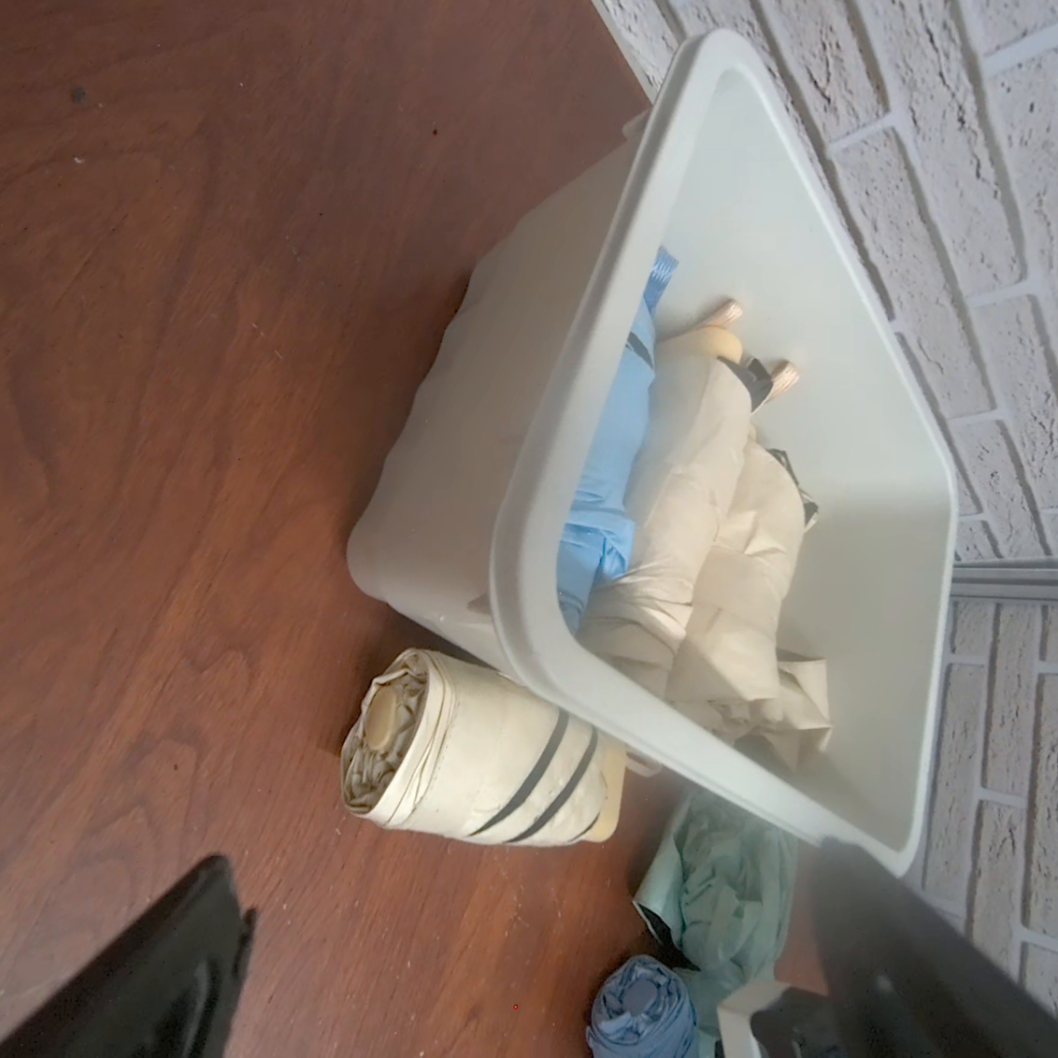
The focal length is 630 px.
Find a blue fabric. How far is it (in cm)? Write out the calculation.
Pixel: (641, 1017)
Edge pixels: (593, 1006), (693, 1006)
Size in the image = 693 − 593 = 100 px
Physical size ≈ 5.5 cm
Distance = focal length × physical size ÷ size in the image = 630 × 5.5 ÷ 100 = 34.6 cm
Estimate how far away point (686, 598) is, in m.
0.267
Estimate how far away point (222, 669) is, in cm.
23.5
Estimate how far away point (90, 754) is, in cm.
20.7
